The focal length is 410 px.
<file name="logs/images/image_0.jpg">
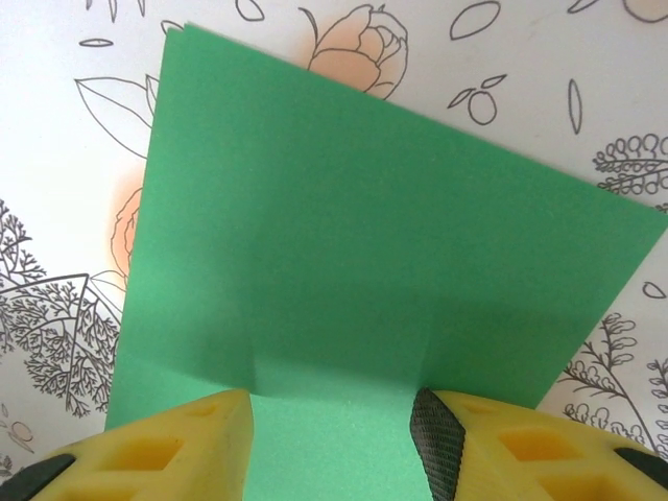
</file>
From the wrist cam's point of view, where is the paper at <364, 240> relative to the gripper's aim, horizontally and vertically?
Right by 0.4 centimeters, up by 3.9 centimeters
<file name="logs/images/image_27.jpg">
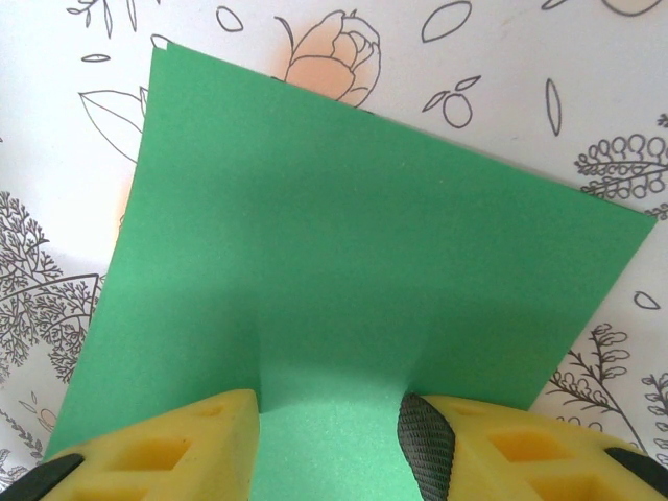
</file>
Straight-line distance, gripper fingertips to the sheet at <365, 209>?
4.6 centimeters
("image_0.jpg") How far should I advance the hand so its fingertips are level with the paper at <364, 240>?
0.6 centimeters
